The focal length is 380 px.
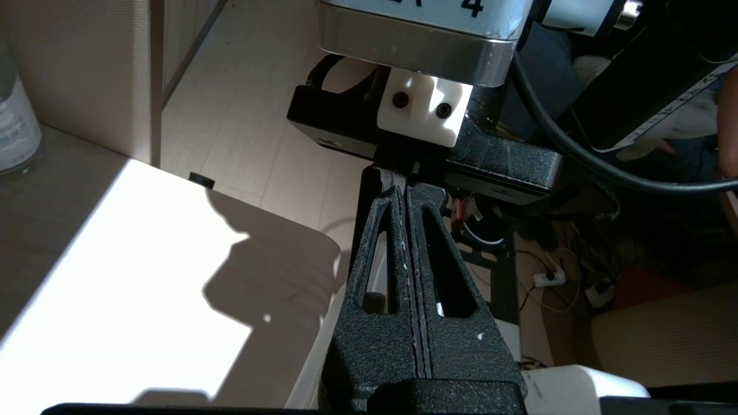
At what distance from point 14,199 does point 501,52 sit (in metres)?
0.337

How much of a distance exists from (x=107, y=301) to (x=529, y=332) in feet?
4.913

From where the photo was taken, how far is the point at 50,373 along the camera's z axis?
234 mm

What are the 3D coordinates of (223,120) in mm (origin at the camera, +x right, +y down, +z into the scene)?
(-485, -301, 1234)

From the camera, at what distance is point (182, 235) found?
0.308m

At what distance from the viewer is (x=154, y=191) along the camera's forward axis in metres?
0.312

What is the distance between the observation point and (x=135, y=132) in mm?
285

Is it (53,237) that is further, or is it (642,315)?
(642,315)

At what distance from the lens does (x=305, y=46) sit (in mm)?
1579

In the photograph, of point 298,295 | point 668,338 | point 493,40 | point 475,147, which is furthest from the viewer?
point 668,338

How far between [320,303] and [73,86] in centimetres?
24.2

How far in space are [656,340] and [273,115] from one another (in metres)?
1.649

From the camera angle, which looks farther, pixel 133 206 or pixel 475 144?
pixel 133 206

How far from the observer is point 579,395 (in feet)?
0.880

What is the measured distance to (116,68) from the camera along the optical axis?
0.769 feet

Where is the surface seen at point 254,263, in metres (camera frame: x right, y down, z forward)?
(-0.101, 0.045, 0.325)

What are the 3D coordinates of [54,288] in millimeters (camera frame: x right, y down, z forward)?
(-216, 52, 252)

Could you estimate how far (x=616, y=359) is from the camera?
1476mm

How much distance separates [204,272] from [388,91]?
23.8 centimetres

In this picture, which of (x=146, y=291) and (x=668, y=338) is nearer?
(x=146, y=291)

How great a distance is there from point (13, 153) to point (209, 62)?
1.213 m

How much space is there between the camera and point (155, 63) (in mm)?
237

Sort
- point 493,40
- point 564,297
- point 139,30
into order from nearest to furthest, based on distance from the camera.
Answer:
point 493,40 < point 139,30 < point 564,297
